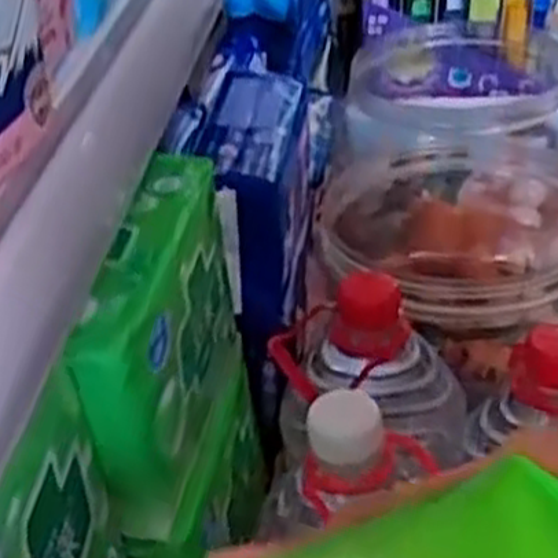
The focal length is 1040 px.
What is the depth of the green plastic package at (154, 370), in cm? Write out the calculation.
Edge pixels: (201, 158), (140, 538)
Real size ≈ 18.3 cm
Size in pixels = √((201 − 140)² + (538 − 158)²) = 385 px
Distance from the camera = focal length × real size ÷ size in pixels = 1040 × 18.3 ÷ 385 = 49.4 cm
